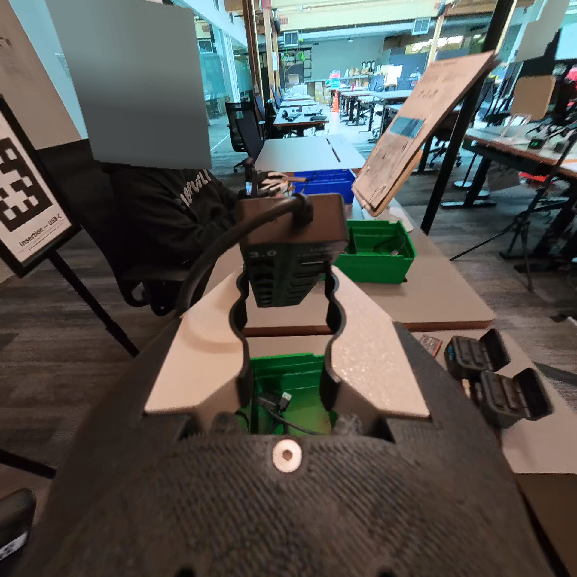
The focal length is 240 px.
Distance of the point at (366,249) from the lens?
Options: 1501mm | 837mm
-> 837mm
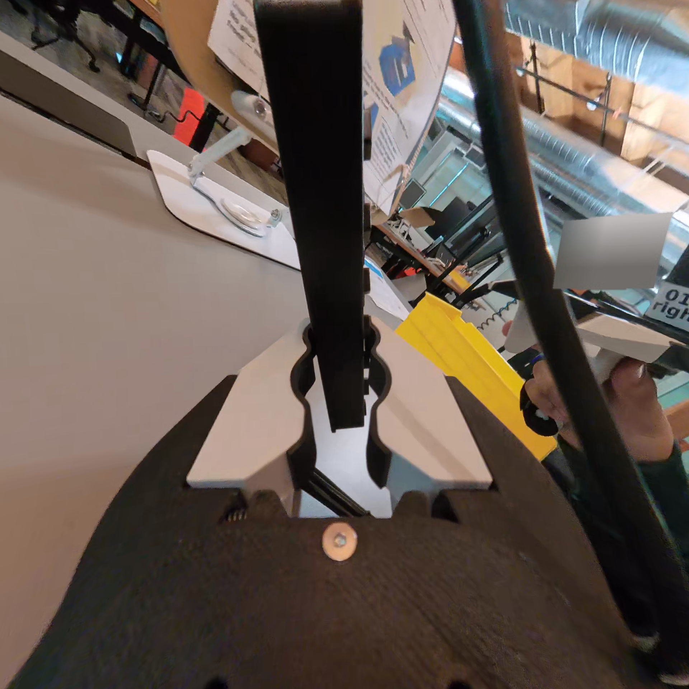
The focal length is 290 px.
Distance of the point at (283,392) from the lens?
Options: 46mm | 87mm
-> 87mm
